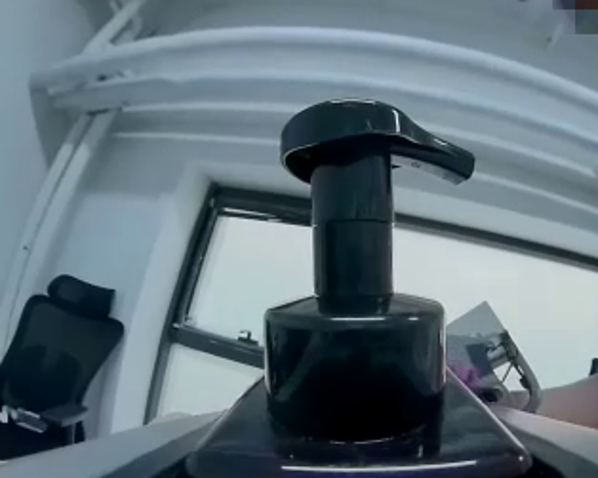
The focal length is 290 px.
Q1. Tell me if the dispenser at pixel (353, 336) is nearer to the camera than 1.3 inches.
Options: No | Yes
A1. No

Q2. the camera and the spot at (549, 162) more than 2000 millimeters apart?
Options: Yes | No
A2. No

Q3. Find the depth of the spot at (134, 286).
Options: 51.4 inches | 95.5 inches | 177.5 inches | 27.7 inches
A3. 51.4 inches

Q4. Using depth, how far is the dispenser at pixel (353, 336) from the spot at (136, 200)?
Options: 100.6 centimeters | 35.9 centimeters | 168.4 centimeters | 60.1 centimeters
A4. 168.4 centimeters

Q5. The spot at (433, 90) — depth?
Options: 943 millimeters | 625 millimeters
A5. 943 millimeters

